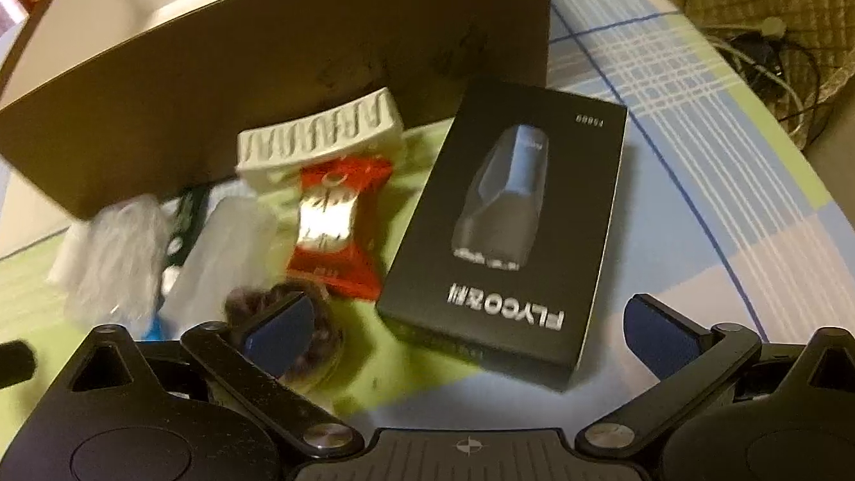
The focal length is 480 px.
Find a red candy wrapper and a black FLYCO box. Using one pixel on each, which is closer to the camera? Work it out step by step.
Red candy wrapper: pixel (335, 233), depth ≈ 21.5 cm
Black FLYCO box: pixel (512, 227), depth ≈ 18.9 cm
Comparison: 18.9 < 21.5
Answer: black FLYCO box
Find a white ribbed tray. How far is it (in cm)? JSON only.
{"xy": [322, 127], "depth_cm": 23.3}
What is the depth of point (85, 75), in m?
0.171
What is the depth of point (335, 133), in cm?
23.1
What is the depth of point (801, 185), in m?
0.231
